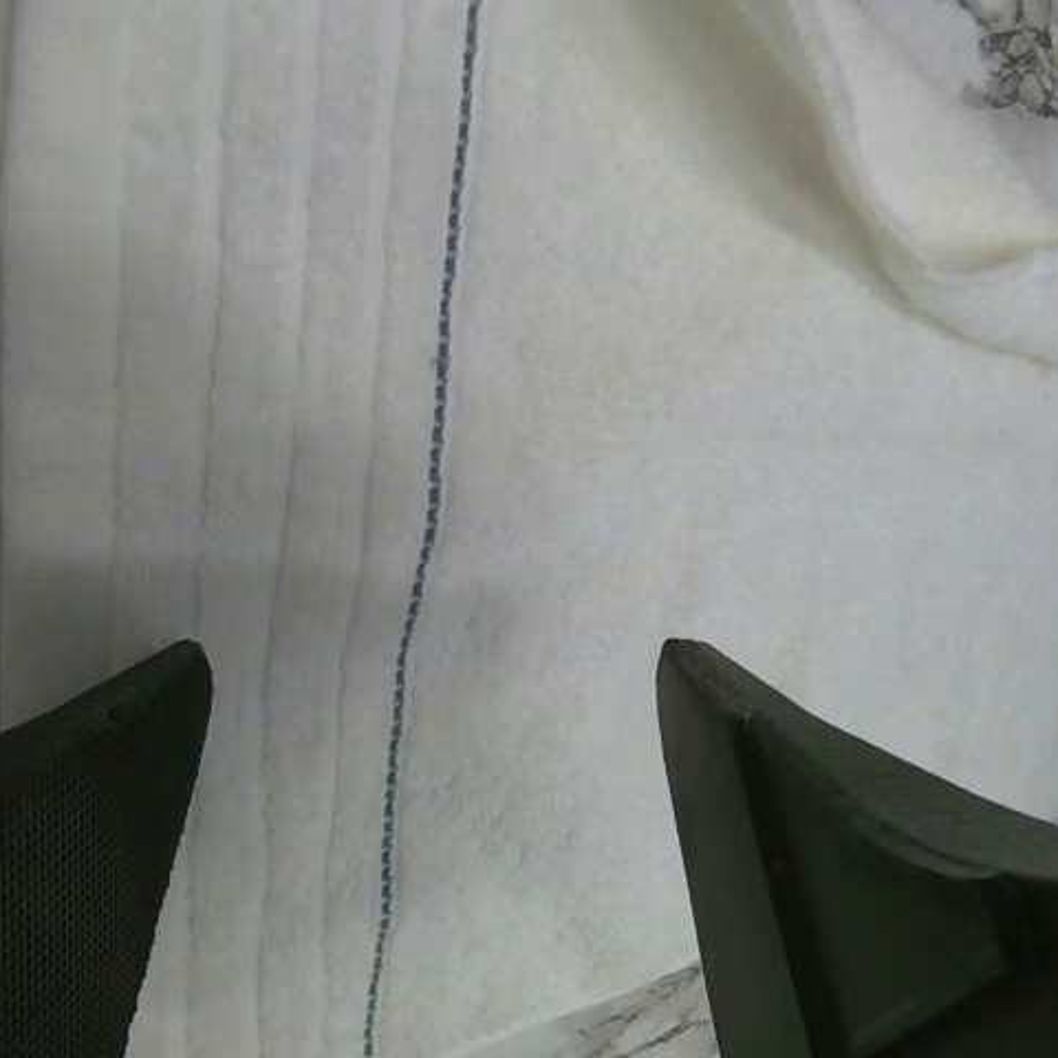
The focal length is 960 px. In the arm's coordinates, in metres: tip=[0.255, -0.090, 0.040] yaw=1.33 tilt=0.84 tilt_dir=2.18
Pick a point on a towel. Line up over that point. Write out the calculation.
Towel: at (569, 336)
Going straight down, the gripper lands at: (331, 602)
Error right in the picture ≈ 0.054 m
Error up in the picture ≈ 0.045 m
Picture right, in the arm's axes = (cos(yaw), sin(yaw)) = (cos(1.33), sin(1.33)) = (0.238, 0.971)
Picture up, in the arm's axes = (-sin(yaw), cos(yaw)) = (-0.971, 0.238)
Move = error right × picture right + error up × picture up = 0.054 × (0.238, 0.971) + 0.045 × (-0.971, 0.238) = (-0.031, 0.063) m
New position = tip + move = (0.255, -0.090) + (-0.031, 0.063) = (0.224, -0.027) m
Distance to move = √((-0.031)² + 0.063²) = 0.070 m
Lined up already (within 0.02 m)? 0.070 ≥ 0.02, so no
